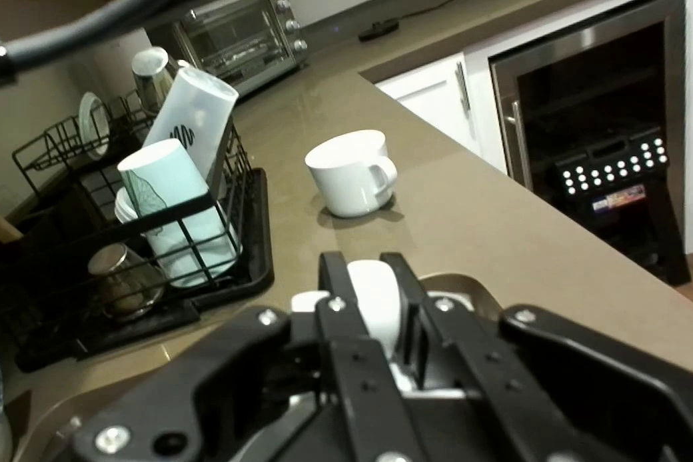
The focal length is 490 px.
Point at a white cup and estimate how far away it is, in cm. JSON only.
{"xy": [352, 169], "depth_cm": 51.0}
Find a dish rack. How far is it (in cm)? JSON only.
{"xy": [30, 285], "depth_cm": 48.5}
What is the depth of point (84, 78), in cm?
123.6
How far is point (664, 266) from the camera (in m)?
1.500
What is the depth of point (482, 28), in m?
1.310
